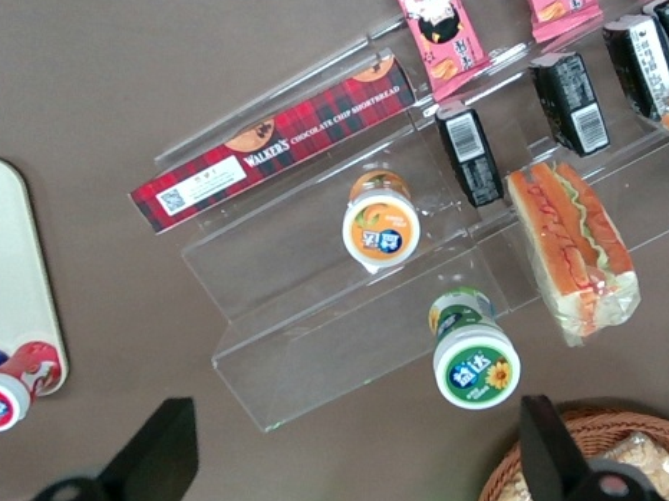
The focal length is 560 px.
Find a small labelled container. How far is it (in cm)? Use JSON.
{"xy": [381, 231], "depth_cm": 39.1}
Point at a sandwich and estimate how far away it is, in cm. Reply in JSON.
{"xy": [579, 254], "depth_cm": 33.6}
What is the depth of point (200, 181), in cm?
43.9
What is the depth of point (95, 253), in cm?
57.2
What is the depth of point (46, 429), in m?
0.63
